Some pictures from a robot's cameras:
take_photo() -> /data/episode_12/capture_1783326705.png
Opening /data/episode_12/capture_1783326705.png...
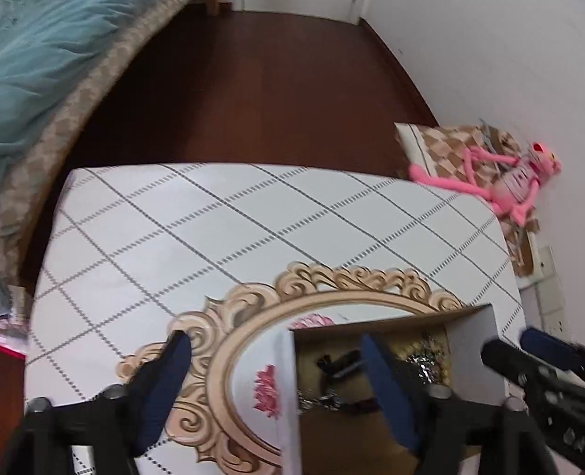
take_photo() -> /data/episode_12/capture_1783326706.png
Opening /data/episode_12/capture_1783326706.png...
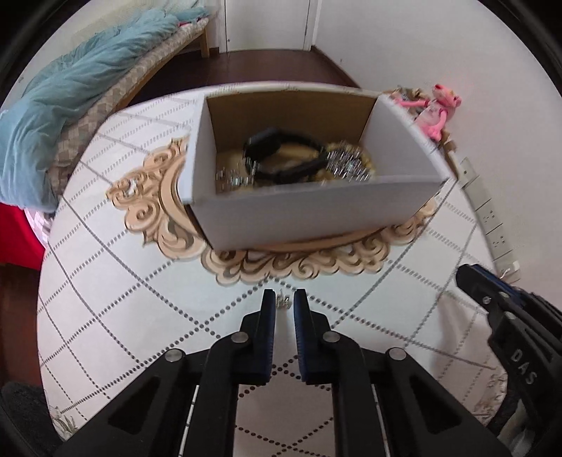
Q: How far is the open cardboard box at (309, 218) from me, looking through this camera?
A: 14.0 cm from the camera.
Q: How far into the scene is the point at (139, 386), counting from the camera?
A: Its depth is about 4.3 cm.
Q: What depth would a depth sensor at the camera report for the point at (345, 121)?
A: Roughly 20.1 cm.
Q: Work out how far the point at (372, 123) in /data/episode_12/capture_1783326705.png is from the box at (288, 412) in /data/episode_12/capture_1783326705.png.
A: About 117.6 cm.
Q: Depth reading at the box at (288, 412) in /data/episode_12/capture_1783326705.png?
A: Approximately 13.9 cm.
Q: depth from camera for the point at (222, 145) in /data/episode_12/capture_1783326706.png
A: The point at (222, 145) in /data/episode_12/capture_1783326706.png sits about 20.2 cm away.
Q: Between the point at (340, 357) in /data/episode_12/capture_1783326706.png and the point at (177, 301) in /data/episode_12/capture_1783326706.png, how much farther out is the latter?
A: Close to 8.1 cm.
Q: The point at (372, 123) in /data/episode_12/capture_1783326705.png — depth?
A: Around 110.6 cm.
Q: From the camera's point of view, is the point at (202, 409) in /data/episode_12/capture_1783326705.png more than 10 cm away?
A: yes
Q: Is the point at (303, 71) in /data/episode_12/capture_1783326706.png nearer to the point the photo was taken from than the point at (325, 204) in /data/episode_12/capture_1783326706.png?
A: no
